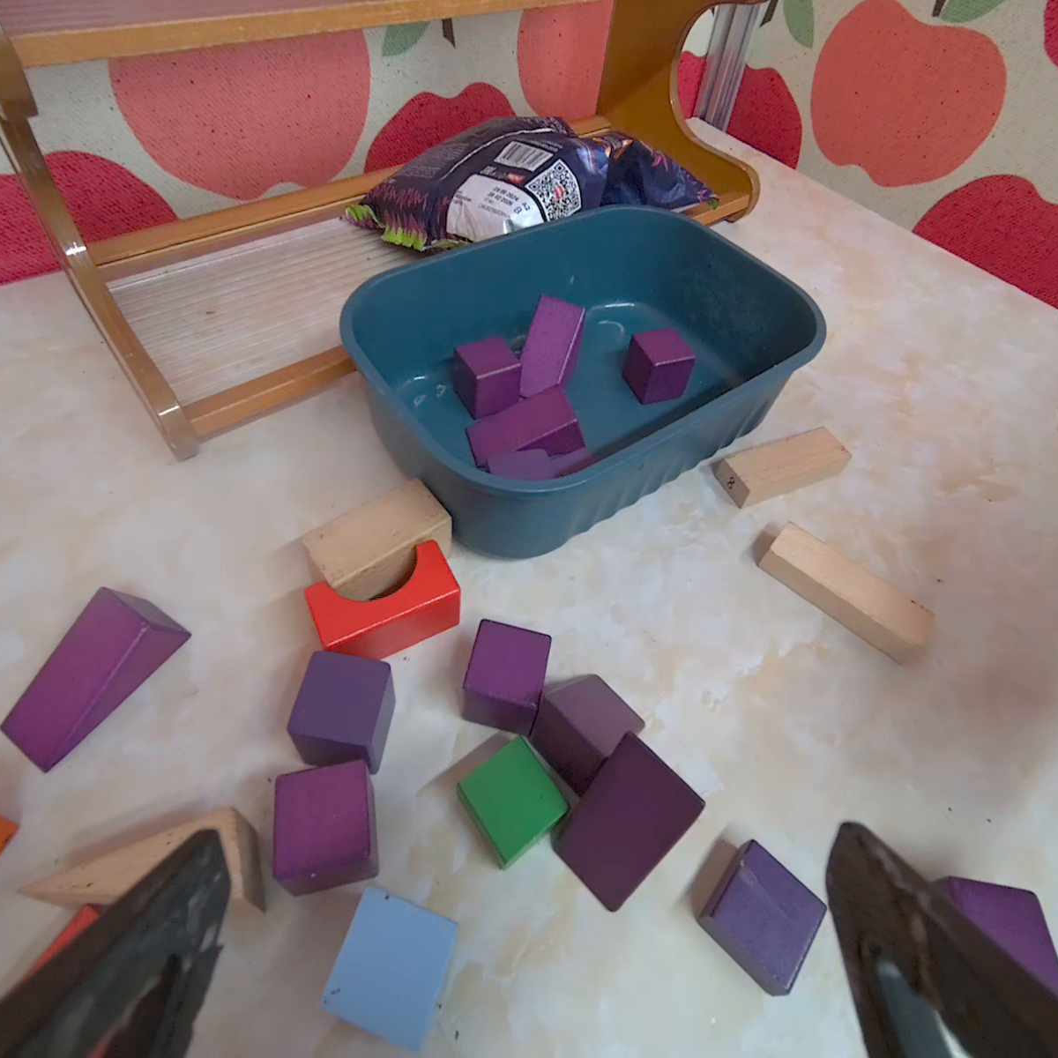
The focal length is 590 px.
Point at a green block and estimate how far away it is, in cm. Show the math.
Position in the image: (514, 808)
Endpoints: (478, 824), (549, 776)
Size in the image = √((549 − 478)² + (824 − 776)²) = 86 px
Physical size ≈ 2.9 cm
Distance from the camera = focal length × physical size / size in the image = 590 × 2.9 / 86 = 19.9 cm
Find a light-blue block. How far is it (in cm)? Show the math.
Position in the image: (388, 964)
Endpoints: (341, 949), (442, 989)
Size in the image = √((442 − 341)² + (989 − 949)²) = 109 px
Physical size ≈ 3.0 cm
Distance from the camera = focal length × physical size / size in the image = 590 × 3.0 / 109 = 16.2 cm
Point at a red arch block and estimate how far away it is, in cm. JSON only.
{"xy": [384, 608], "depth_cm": 23.8}
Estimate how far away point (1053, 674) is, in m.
0.28
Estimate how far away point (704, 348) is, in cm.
38.4
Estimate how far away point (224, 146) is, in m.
0.41
